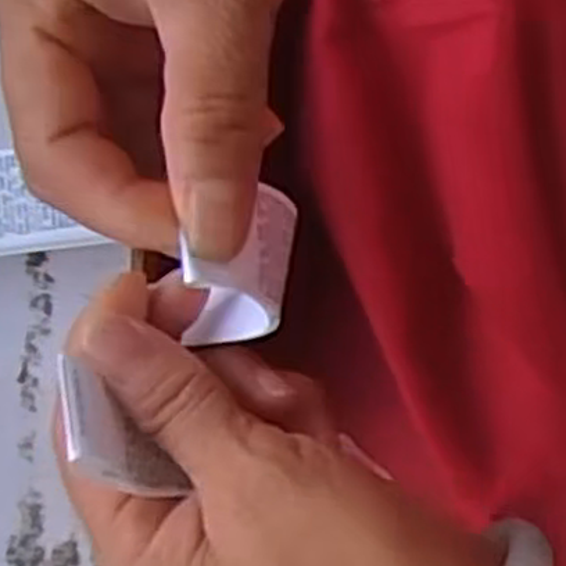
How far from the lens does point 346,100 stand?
0.385m

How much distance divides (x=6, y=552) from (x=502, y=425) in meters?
0.175

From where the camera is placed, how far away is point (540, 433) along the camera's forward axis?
0.358 m

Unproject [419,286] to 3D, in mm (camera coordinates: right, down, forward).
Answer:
(51, 1, 378)

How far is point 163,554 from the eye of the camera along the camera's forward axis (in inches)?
9.80

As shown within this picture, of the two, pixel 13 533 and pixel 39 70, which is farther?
pixel 13 533

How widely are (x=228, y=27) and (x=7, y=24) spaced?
0.166 feet

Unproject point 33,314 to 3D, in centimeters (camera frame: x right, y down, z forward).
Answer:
(-8.3, 1.0, 34.2)

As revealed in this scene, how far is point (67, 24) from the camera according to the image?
218 mm

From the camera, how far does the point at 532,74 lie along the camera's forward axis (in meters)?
0.326

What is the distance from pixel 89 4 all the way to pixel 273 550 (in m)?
0.130

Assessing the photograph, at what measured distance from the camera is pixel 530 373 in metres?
0.357

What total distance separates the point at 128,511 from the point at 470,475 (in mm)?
153

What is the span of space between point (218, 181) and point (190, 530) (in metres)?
0.090

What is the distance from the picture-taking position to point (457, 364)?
0.379 metres

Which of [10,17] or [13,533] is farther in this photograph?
[13,533]

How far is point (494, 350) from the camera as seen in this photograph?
0.367 m

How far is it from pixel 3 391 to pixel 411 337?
145 mm

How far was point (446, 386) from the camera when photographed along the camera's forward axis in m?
0.376

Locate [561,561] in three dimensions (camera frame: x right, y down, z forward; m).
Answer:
(0.096, 0.095, 0.354)
